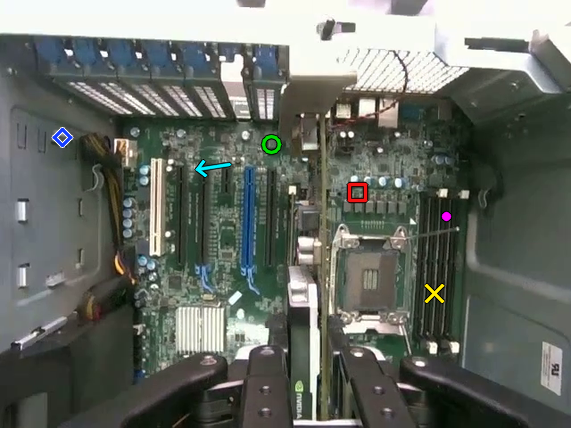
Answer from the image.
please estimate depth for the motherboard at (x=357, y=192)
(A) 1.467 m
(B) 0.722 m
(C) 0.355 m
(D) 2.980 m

C

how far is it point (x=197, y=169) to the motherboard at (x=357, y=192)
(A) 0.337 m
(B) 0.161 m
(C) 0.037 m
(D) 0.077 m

B

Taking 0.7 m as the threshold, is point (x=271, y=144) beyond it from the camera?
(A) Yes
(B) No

B

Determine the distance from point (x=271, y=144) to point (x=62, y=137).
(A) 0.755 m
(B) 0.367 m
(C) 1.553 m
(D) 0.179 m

D

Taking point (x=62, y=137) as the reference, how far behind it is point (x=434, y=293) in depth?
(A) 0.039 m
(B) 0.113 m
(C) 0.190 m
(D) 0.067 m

B

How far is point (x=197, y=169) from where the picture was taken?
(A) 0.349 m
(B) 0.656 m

A

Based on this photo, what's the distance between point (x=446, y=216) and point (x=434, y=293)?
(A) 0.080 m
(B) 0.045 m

A

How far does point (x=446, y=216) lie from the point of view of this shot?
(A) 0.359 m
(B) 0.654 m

A

